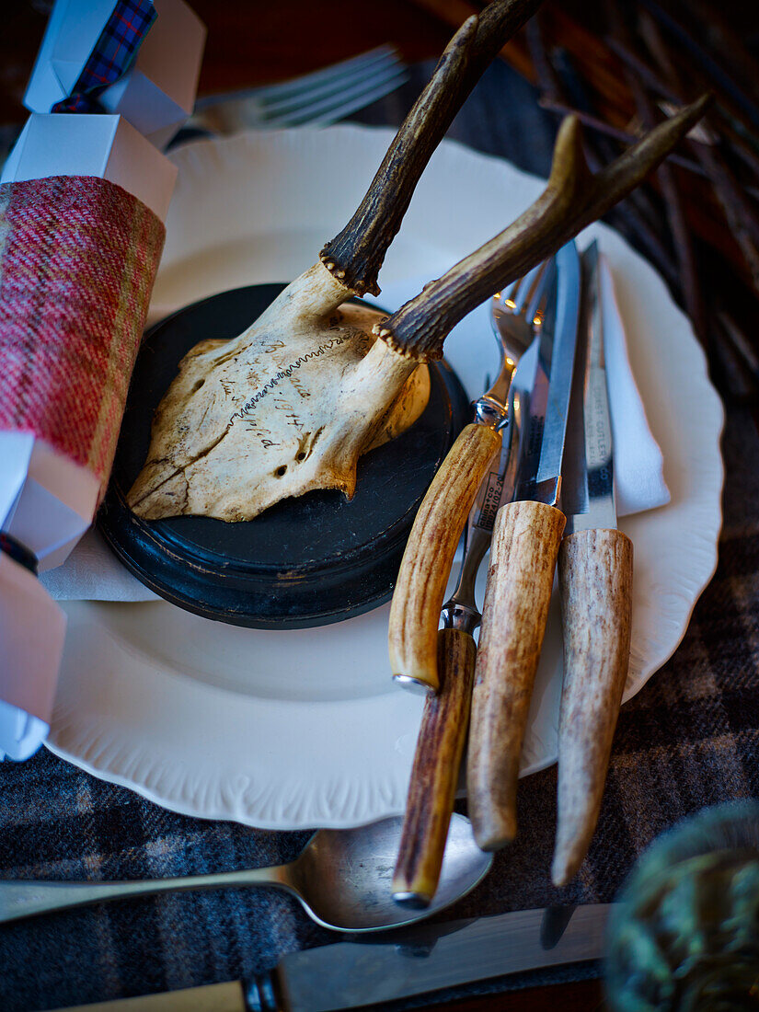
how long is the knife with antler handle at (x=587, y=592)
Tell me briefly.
Estimated 0.214 m.
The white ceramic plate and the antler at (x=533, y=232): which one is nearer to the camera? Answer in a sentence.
I'd say the antler.
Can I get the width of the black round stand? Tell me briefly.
0.127 m or so.
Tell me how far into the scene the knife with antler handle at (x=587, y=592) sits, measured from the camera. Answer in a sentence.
It's 0.327 m away.
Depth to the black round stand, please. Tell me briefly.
0.355 m.
